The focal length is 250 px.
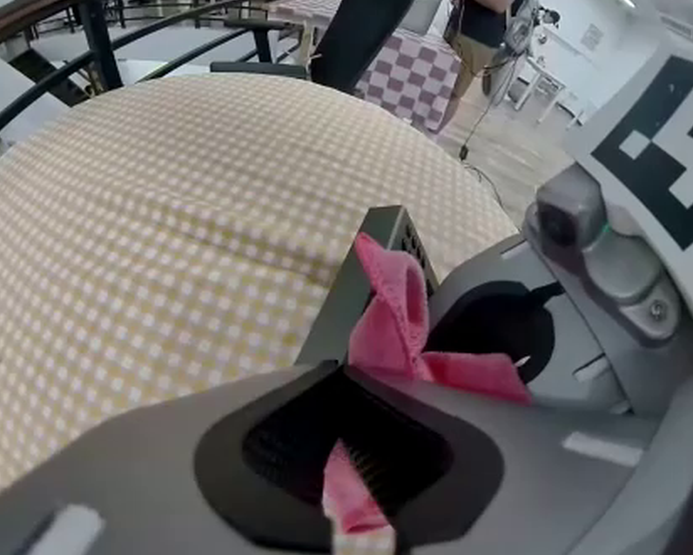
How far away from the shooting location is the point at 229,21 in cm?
56.6

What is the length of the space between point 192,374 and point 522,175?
257.5 cm

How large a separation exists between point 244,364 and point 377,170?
27.2cm

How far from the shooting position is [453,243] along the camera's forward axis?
286 millimetres

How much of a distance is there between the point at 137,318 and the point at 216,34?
353.4 centimetres

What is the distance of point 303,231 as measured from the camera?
10.03 inches

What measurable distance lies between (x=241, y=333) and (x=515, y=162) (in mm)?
2656

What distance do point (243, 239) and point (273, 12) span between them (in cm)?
112.6

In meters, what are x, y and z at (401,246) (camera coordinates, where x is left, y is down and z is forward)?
(-0.030, -0.017, 0.136)

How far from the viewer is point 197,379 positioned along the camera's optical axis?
0.602 ft

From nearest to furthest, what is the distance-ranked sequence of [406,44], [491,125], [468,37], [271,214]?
[271,214] < [406,44] < [468,37] < [491,125]

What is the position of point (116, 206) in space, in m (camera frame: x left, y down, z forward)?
(0.260, -0.072, 0.217)

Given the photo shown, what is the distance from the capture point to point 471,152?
183.5 centimetres

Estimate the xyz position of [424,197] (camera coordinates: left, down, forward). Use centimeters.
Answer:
(-10.2, -10.2, 30.8)

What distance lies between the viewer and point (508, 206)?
5.309 ft

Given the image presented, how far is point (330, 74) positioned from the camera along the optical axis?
59.4cm

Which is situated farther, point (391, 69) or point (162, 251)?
point (391, 69)

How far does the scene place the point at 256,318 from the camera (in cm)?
21.2

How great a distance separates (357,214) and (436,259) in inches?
4.02

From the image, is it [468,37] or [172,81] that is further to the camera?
[468,37]

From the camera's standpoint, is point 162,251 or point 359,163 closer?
point 162,251

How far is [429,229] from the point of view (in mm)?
288

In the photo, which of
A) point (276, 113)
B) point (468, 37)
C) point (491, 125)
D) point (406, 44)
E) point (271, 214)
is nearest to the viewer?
point (271, 214)
